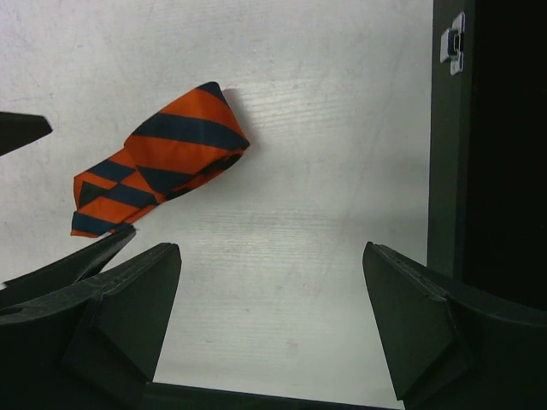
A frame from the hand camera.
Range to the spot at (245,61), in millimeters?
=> 288mm
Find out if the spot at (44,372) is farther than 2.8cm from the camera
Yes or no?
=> Yes
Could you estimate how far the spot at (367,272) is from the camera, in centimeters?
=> 14.5cm
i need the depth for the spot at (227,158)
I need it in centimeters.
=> 27.6cm
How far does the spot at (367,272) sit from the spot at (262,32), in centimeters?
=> 22.5cm
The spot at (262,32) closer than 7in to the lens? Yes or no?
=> No
